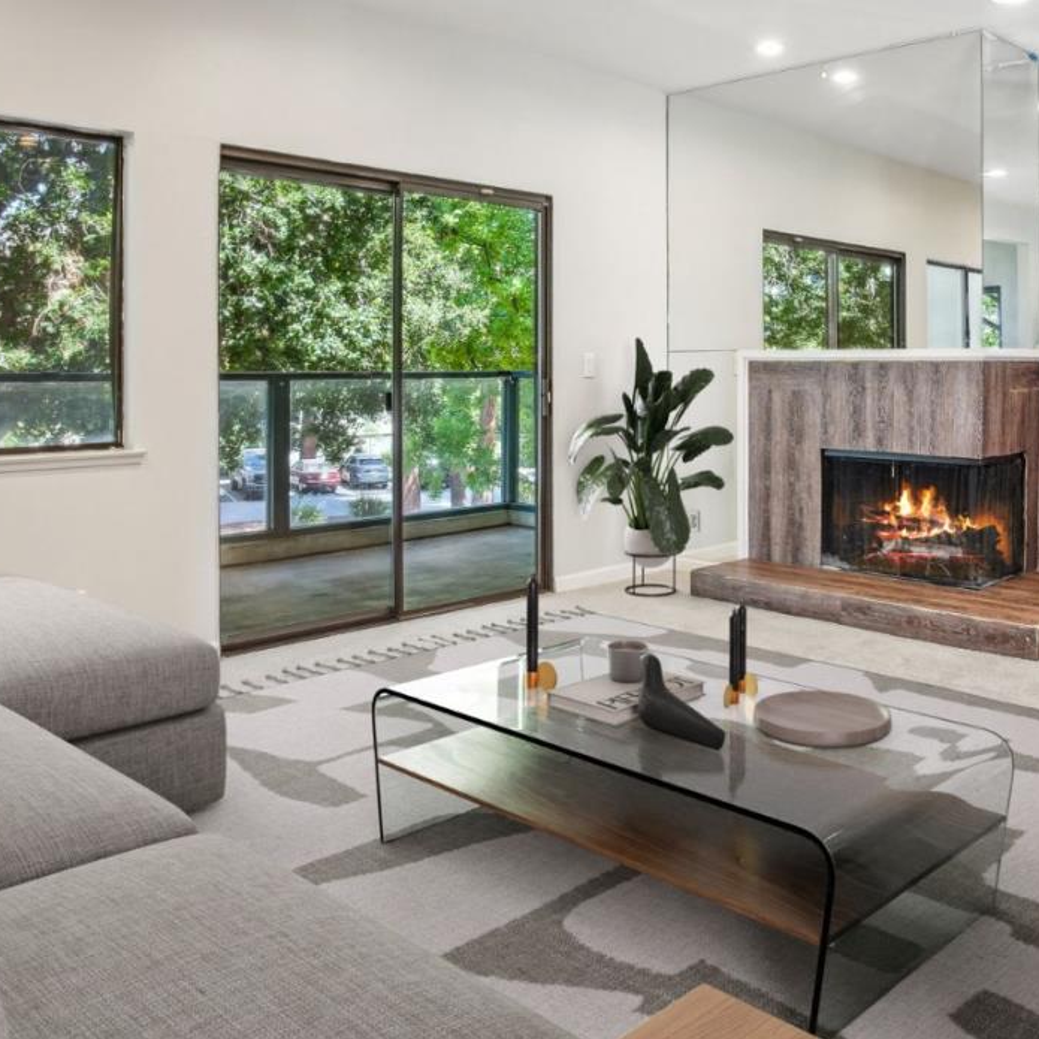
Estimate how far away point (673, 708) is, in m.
2.395
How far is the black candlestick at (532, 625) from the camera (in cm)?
284.0
